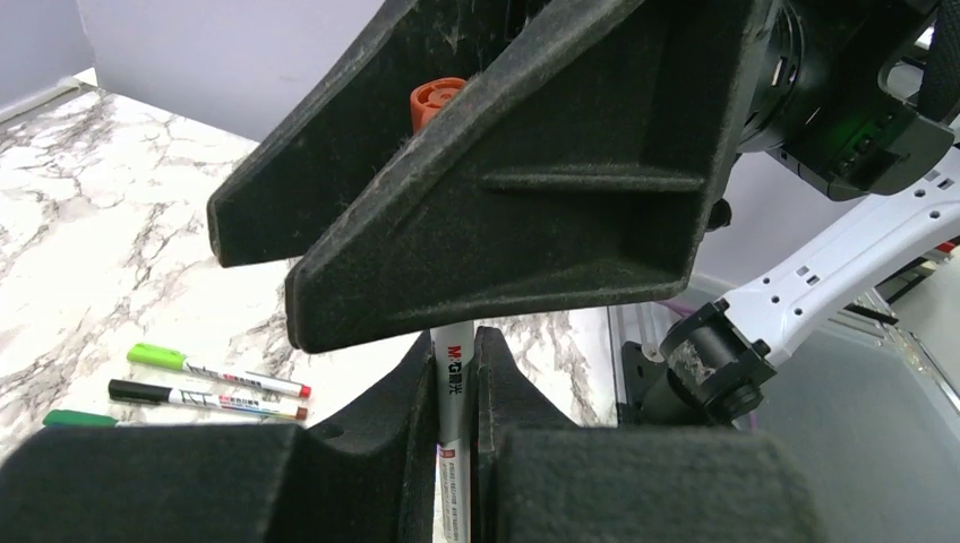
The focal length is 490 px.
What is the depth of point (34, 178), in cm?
48.6
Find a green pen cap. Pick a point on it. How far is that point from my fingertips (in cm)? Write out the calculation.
Where the fingertips would meet: pixel (460, 338), depth ≈ 14.9 cm
Green pen cap: pixel (151, 355), depth ≈ 38.1 cm
Forward = object depth - fingertip depth = 38.1 - 14.9 = 23.2 cm
Right of the fingertips ≈ -25.4 cm
Down from the fingertips ≈ 4.3 cm
Straight-line distance = √(forward² + right² + down²) = √(23.2² + (-25.4)² + 4.3²) = 34.7 cm
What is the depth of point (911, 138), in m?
0.178
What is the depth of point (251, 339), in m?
0.432
